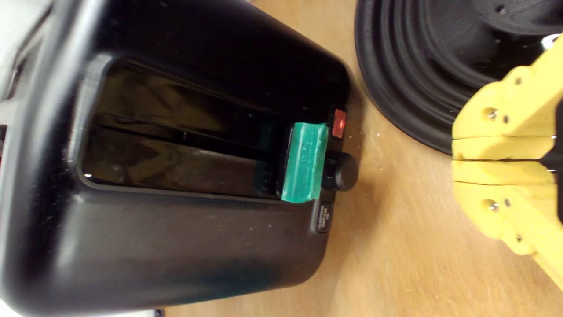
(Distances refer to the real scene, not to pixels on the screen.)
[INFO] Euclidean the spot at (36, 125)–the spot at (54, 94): 0.018 meters
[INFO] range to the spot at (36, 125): 0.166 meters
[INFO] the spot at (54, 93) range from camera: 0.167 meters
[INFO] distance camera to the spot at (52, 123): 0.167 meters
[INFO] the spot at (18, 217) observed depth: 0.166 meters
